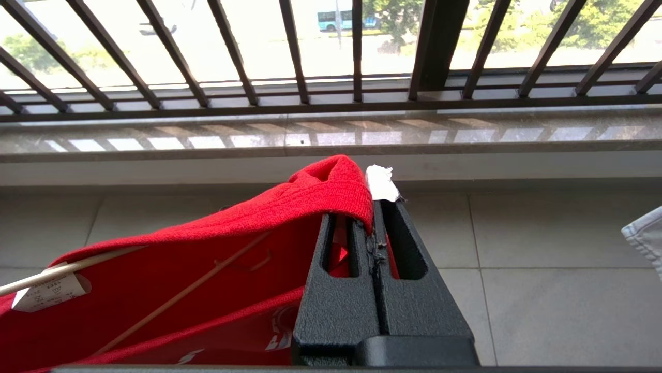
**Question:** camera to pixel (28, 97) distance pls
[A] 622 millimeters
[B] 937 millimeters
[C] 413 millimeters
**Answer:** B

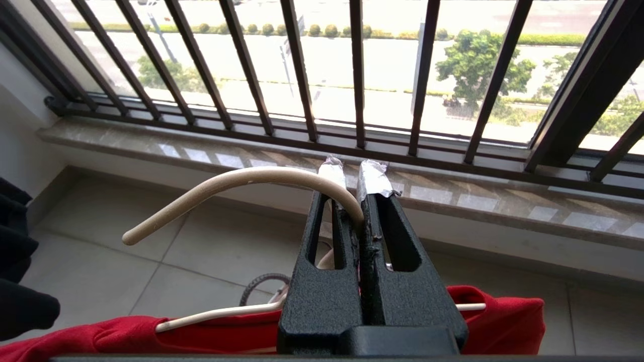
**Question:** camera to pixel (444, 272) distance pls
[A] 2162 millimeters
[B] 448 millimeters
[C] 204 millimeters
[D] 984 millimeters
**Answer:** D

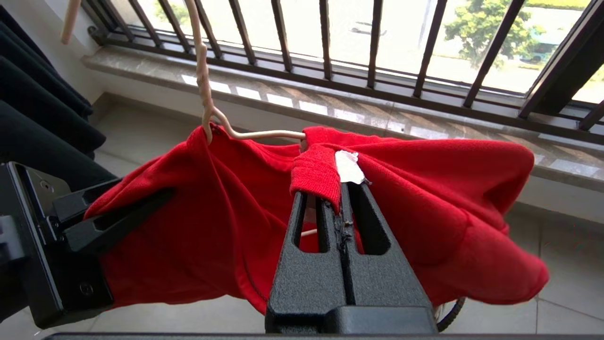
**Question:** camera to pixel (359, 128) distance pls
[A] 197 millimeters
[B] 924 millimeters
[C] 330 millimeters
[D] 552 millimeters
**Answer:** B

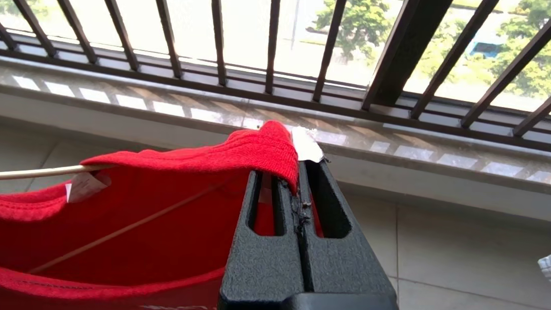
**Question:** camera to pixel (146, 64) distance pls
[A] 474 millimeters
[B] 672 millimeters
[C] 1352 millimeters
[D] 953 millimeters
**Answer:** D

